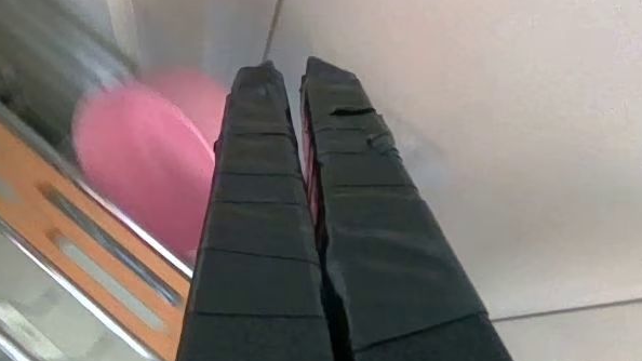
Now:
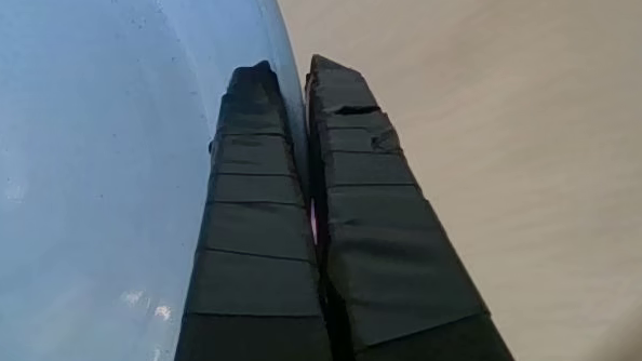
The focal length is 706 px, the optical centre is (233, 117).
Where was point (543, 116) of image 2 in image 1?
out of view
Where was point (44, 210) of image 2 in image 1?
out of view
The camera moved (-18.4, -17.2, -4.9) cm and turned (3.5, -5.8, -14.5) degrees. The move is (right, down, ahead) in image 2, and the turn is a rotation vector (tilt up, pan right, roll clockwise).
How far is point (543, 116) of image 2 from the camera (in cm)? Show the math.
In image 1: out of view, so can't triangulate
Estimated depth ≈ 29.1 cm
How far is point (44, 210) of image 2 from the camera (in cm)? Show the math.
In image 1: out of view, so can't triangulate
Estimated depth ≈ 17.4 cm
